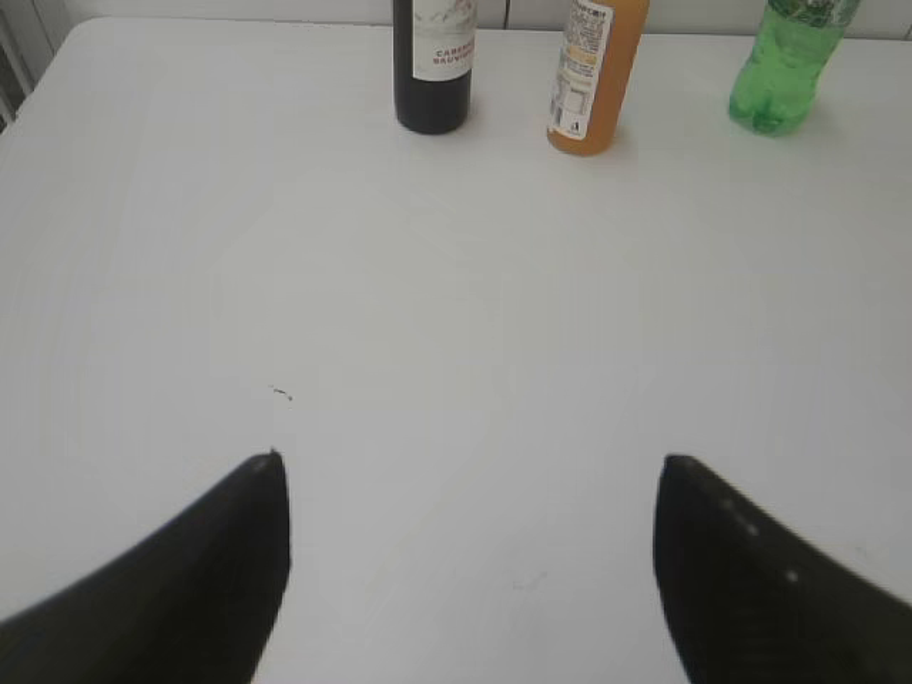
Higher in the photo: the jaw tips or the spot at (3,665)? the jaw tips
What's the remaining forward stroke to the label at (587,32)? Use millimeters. 391 mm
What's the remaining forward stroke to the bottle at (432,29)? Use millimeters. 405 mm
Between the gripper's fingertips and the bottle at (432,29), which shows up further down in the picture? the gripper's fingertips
